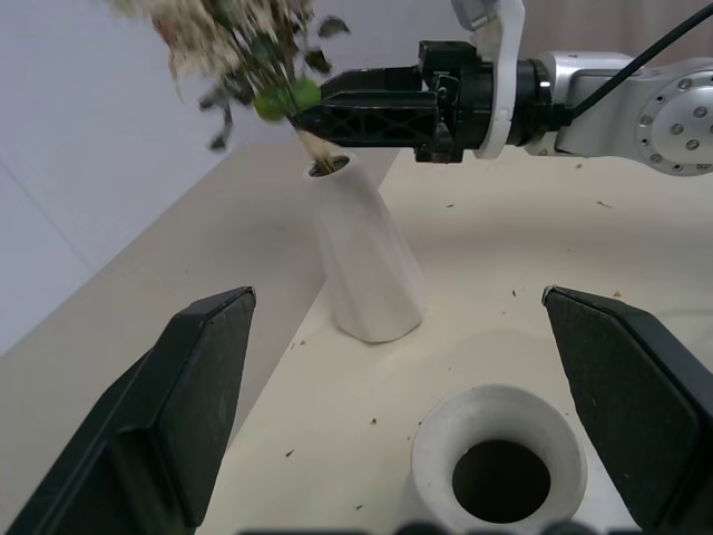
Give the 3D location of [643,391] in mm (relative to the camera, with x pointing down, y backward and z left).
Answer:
(19, -69, -46)

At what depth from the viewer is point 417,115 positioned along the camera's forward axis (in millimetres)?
230

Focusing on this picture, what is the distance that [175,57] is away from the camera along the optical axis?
0.739ft

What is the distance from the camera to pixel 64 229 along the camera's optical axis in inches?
22.63

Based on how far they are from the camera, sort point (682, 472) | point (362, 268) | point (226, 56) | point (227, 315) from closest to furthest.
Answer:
point (682, 472), point (227, 315), point (226, 56), point (362, 268)

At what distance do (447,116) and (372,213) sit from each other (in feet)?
0.242

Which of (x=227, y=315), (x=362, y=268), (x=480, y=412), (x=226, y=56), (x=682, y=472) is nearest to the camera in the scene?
(x=682, y=472)

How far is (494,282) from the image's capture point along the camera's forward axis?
1.207 ft

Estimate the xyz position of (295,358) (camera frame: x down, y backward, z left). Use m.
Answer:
(0.074, -0.368, 0.051)

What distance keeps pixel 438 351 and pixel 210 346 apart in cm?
27.1

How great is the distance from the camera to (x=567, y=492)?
0.123 meters

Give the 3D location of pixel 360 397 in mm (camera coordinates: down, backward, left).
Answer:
(92, -317, -2)

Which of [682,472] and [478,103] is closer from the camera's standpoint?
[682,472]

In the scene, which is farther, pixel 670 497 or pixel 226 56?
pixel 226 56

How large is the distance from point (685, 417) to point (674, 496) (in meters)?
0.013

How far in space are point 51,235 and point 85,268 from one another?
6.1 centimetres

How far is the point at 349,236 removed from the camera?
0.985 ft

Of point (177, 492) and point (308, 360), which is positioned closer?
point (177, 492)

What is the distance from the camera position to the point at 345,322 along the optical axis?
36.0 centimetres

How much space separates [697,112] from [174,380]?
286 millimetres

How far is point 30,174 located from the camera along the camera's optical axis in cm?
53.8

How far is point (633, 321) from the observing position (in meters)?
0.076

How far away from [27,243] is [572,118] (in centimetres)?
60.5
